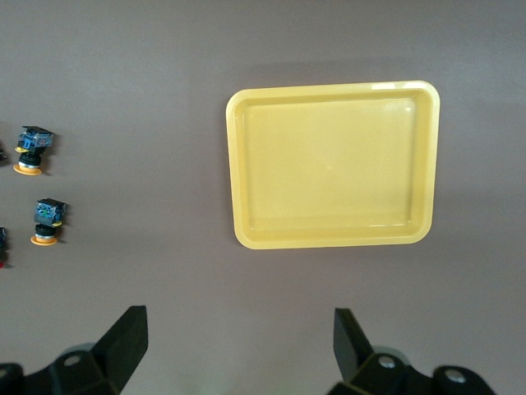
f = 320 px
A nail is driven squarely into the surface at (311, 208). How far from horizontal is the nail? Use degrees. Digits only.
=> 90
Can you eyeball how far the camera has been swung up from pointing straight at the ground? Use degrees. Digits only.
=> 13
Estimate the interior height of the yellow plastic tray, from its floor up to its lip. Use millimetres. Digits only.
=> 28
